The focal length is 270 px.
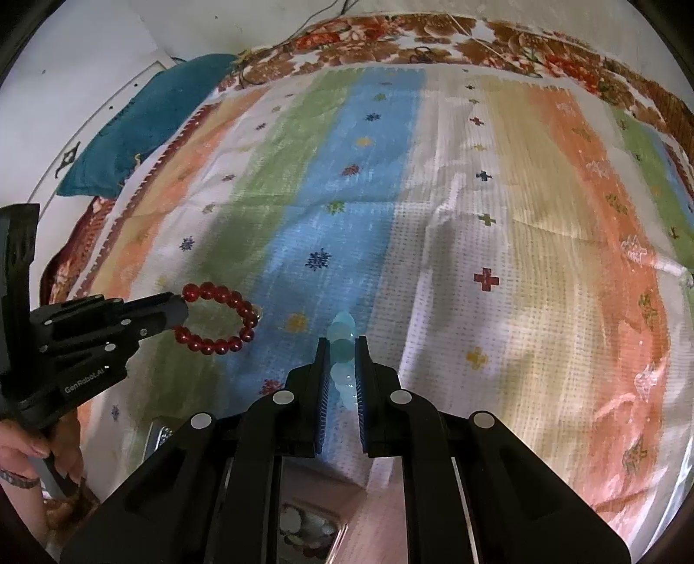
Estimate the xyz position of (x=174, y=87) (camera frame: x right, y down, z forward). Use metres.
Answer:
(-0.515, -0.587, 0.504)

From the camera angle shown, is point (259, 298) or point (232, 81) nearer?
point (259, 298)

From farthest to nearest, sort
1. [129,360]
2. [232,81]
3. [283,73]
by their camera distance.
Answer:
1. [232,81]
2. [283,73]
3. [129,360]

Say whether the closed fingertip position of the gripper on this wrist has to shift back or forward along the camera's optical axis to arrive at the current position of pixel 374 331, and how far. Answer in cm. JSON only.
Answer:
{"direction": "forward", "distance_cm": 6.2}

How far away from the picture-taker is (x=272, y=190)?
29.5 cm

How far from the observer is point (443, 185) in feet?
0.761

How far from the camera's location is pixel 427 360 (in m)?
0.171

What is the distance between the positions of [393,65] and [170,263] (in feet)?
1.773

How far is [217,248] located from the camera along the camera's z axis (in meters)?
0.276

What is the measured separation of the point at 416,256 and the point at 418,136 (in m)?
0.171

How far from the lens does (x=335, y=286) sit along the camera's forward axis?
217mm

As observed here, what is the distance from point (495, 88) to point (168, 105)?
80.4cm

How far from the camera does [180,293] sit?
255 mm

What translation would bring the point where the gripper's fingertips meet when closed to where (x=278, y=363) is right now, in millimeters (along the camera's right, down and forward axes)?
(-55, 26, 71)

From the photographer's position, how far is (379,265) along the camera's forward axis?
214 millimetres

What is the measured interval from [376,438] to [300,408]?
0.084 ft

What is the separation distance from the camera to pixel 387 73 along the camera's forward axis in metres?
0.383

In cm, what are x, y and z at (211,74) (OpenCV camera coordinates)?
(-42.8, -66.1, 56.3)

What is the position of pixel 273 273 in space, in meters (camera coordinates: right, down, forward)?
(-0.068, -0.009, 0.241)

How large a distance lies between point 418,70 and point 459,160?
0.306 m

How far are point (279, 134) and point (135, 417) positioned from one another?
422mm

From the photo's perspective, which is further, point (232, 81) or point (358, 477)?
point (232, 81)

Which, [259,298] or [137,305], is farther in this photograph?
[259,298]

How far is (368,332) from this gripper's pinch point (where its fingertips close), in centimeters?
6.5

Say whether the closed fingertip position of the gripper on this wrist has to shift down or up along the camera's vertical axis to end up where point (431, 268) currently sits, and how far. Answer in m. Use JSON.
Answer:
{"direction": "up", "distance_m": 0.048}

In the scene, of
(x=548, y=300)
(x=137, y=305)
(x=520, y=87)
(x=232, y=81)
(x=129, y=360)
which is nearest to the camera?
(x=137, y=305)

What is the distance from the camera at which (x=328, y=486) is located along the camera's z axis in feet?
0.474
